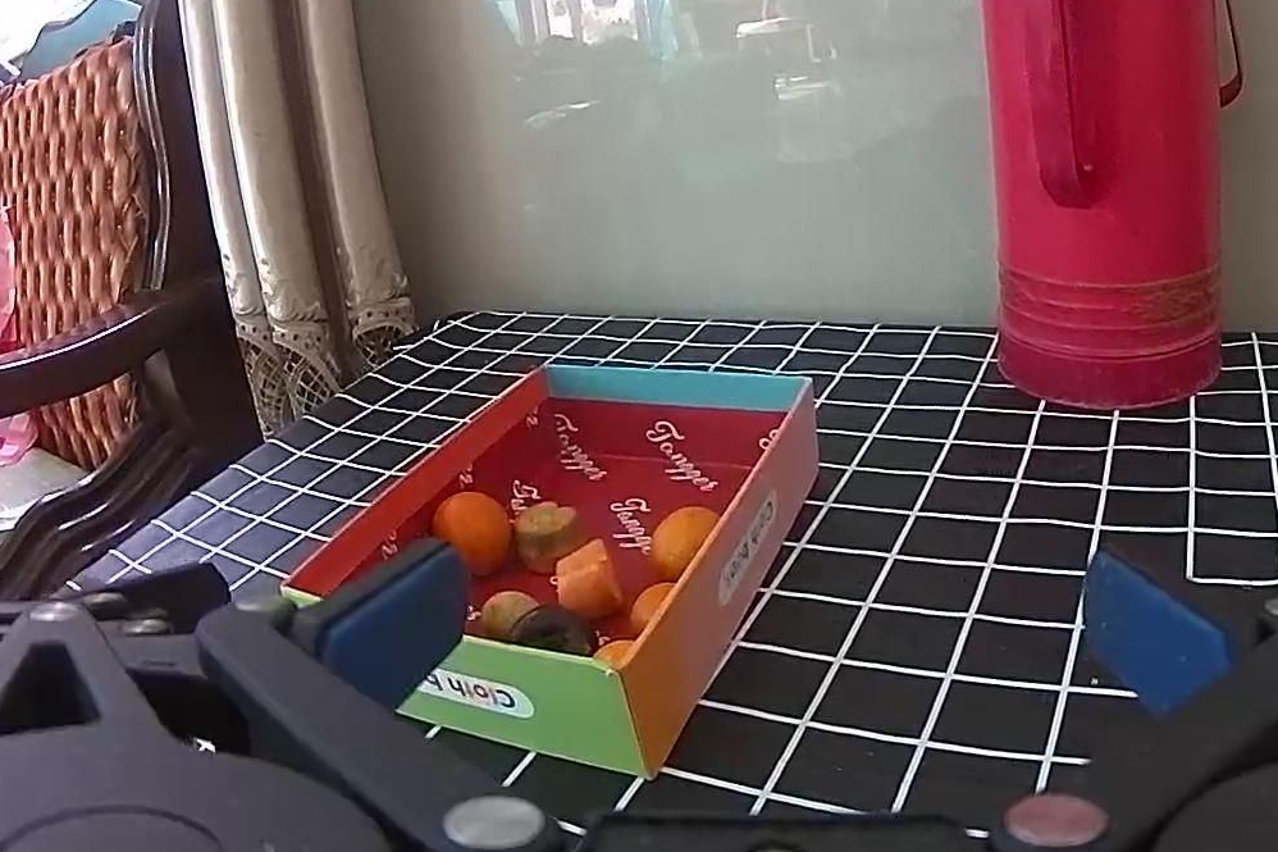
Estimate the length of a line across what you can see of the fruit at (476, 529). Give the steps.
Real span ≈ 4.1 cm
Edge pixels: (445, 498), (506, 559)
Span in pixels = √((506 - 445)² + (559 - 498)²) = 86 px
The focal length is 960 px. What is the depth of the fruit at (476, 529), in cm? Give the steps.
Depth = focal length · real span / span in pixels = 960 · 4.1 / 86 = 45.8 cm
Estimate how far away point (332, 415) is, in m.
0.641
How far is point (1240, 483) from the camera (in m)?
0.436
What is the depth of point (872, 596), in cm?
40.3
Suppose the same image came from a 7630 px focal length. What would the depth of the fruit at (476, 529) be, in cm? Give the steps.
Depth = focal length · real span / span in pixels = 7630 · 4.1 / 86 = 363.8 cm
